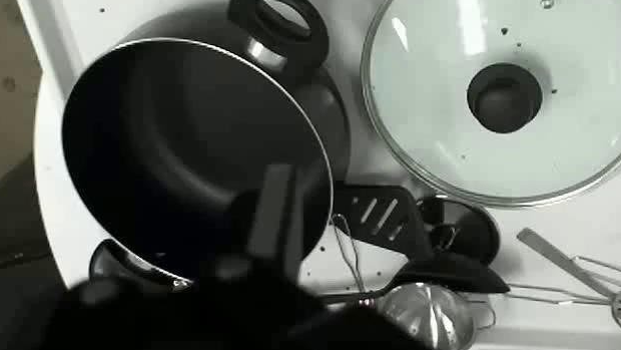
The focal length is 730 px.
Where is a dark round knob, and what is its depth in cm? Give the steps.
Location: (504, 91)
Endpoints: (481, 70), (527, 122)
Size in the image = sqrt((527 - 481)^2 + (122 - 70)^2) = 69 px
Physical size ≈ 5.5 cm
Distance = focal length * physical size / size in the image = 730 * 5.5 / 69 = 58.2 cm
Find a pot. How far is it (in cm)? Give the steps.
Location: (205, 101)
Endpoints: (67, 167), (343, 105)
Size in the image = sqrt((343 - 67)^2 + (167 - 105)^2) = 283 px
Physical size ≈ 25.1 cm
Distance = focal length * physical size / size in the image = 730 * 25.1 / 283 = 64.7 cm
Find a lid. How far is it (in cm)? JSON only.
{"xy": [513, 46], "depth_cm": 61.7}
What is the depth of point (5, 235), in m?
1.28
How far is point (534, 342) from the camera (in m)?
0.75
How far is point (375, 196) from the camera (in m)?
0.69
